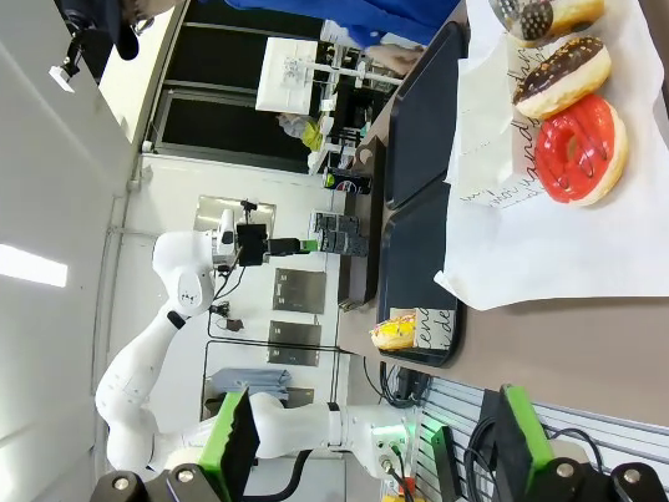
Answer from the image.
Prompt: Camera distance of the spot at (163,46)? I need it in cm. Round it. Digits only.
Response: 270

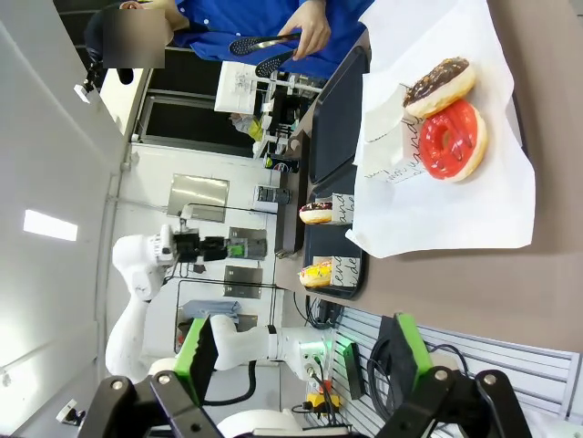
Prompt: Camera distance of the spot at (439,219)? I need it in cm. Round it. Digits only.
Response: 36

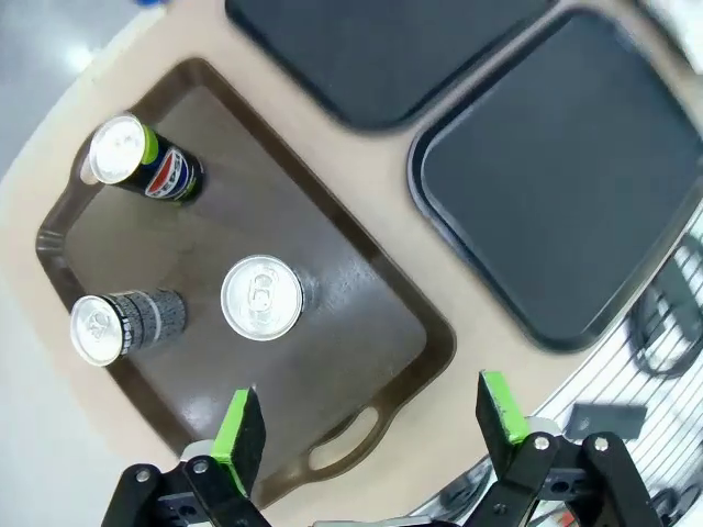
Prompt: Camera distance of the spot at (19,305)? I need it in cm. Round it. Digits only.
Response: 37

